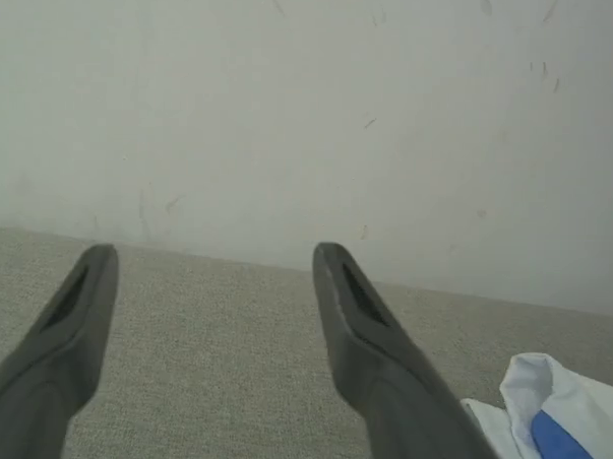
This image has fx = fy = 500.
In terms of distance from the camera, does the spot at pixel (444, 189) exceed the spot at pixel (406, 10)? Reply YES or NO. YES
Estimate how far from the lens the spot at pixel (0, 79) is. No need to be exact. 19 inches
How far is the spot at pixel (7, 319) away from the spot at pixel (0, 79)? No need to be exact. 12 inches
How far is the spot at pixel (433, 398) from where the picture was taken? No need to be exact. 3 inches
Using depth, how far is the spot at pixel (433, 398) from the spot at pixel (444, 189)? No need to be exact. 21 inches
